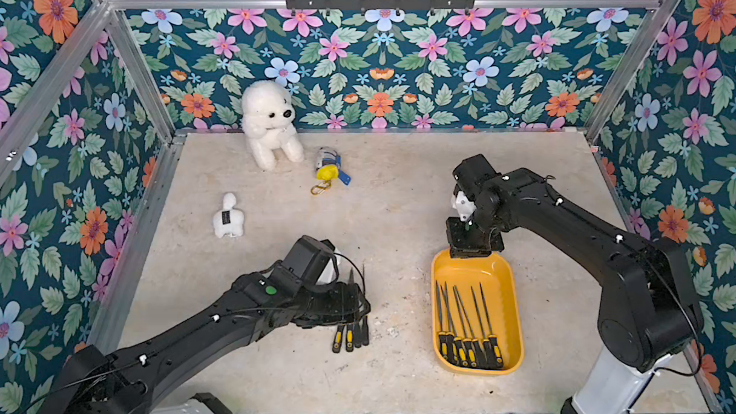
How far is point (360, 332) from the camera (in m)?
0.872
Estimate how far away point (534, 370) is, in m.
0.840
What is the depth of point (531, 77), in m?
1.137
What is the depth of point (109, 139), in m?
1.023
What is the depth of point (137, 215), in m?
1.121
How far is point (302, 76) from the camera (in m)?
1.136
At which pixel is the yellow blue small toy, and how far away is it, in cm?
(327, 164), 109.6 cm
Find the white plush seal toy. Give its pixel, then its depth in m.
(268, 112), 1.031 m
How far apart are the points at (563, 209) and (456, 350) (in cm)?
39.4
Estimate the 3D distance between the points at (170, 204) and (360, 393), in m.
0.628
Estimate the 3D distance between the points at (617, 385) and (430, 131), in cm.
80.2
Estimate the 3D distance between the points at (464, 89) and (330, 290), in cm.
67.1
